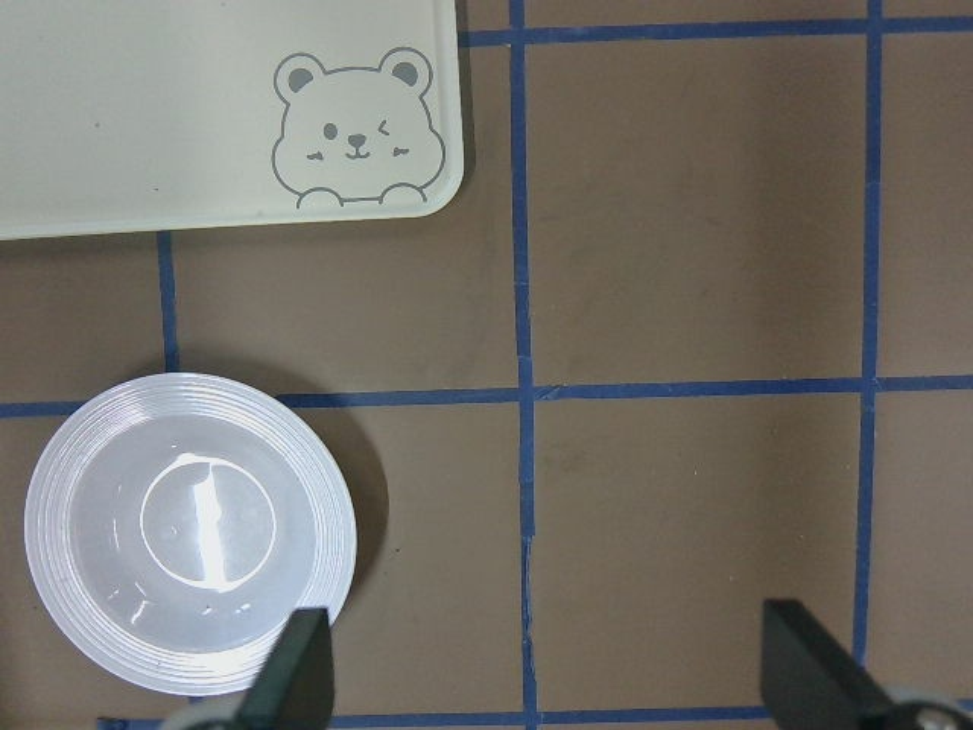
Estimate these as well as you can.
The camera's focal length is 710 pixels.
- My fingers vs the round white plate located at <187, 517>: how far apart, left to right (cm)? Return JSON. Count right as positive.
- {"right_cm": -22.6}
- Forward distance along the approach axis, fingertips to the round white plate located at <187, 517> (cm)? Return JSON.
- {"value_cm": 33.1}
